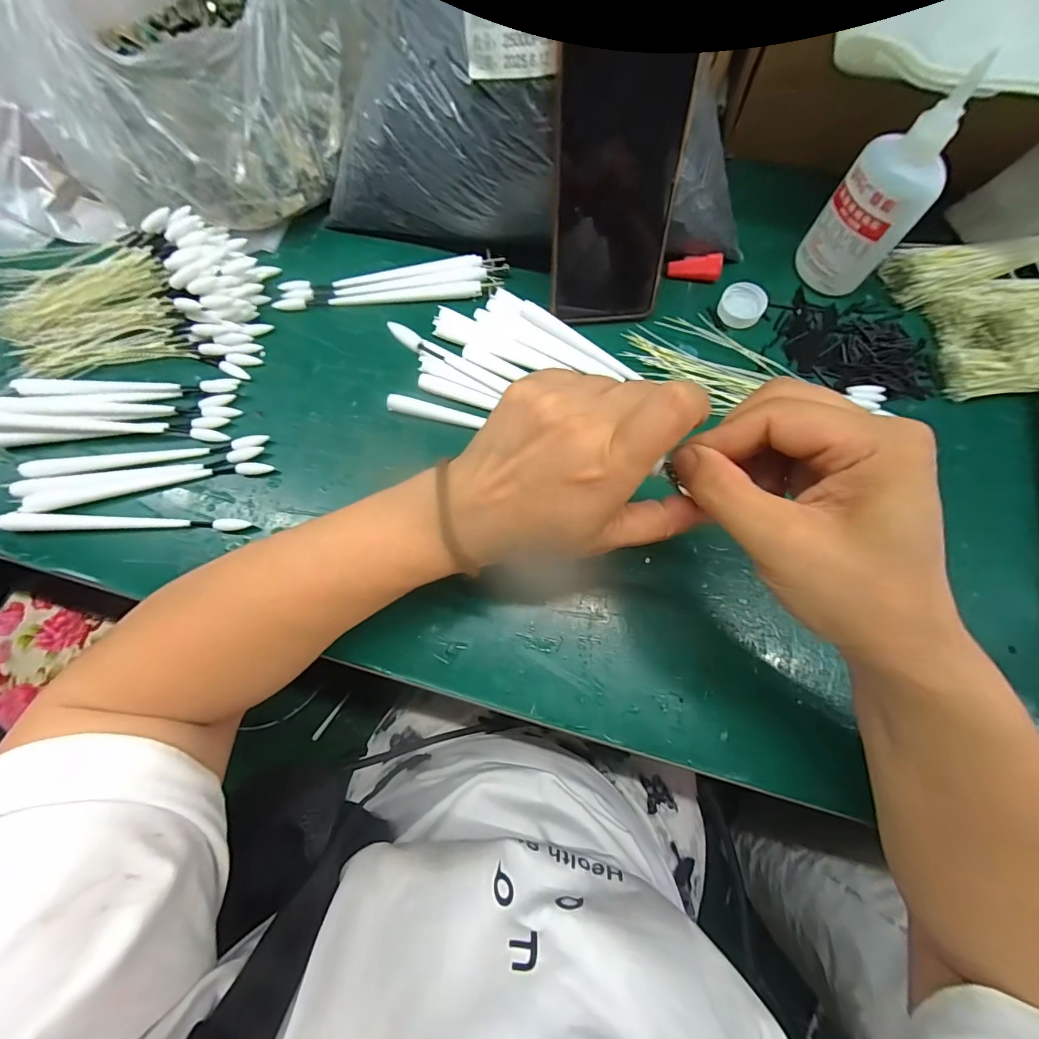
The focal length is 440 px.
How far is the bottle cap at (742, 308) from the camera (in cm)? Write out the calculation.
Opposite edges: (716, 305), (768, 305)
Real size ≈ 3.9 cm
Size in the image = 768 − 716 = 52 px
Distance = focal length × real size ÷ size in the image = 440 × 3.9 ÷ 52 = 33.0 cm
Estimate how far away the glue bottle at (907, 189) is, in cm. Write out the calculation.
Opposite edges: (996, 54), (802, 281)
Real size ≈ 20.2 cm
Size in the image = √((996 − 802)² + (281 − 54)²) = 299 px
Distance = focal length × real size ÷ size in the image = 440 × 20.2 ÷ 299 = 29.7 cm
